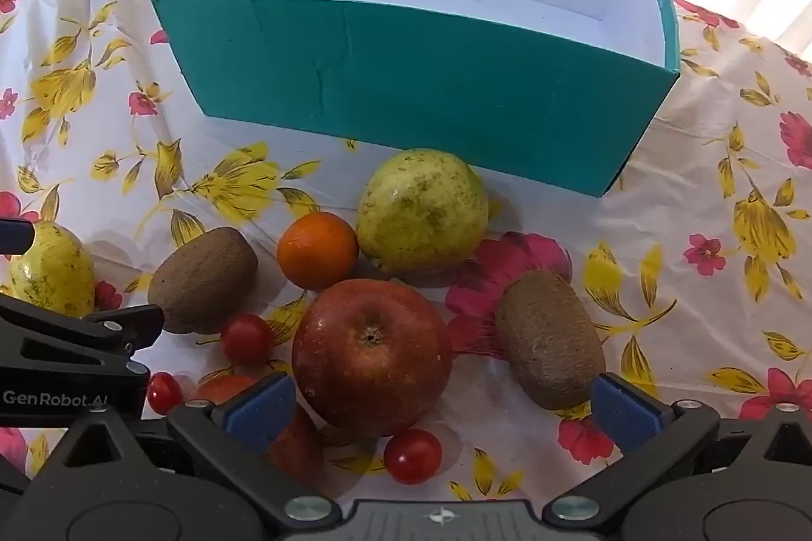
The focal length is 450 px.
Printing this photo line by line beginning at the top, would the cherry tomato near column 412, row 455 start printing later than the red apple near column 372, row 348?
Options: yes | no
yes
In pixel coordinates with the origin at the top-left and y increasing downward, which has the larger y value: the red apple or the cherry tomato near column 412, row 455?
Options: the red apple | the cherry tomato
the cherry tomato
